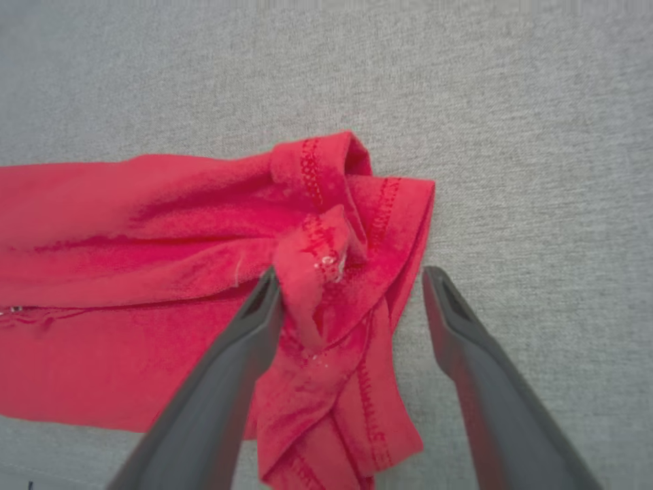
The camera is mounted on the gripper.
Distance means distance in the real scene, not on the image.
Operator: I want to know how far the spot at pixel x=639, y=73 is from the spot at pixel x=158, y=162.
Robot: Close to 20 centimetres.
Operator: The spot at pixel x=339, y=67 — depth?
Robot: I'd say 16 centimetres.
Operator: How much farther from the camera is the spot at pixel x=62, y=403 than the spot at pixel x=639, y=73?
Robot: The spot at pixel x=62, y=403 sits 5 centimetres further back.
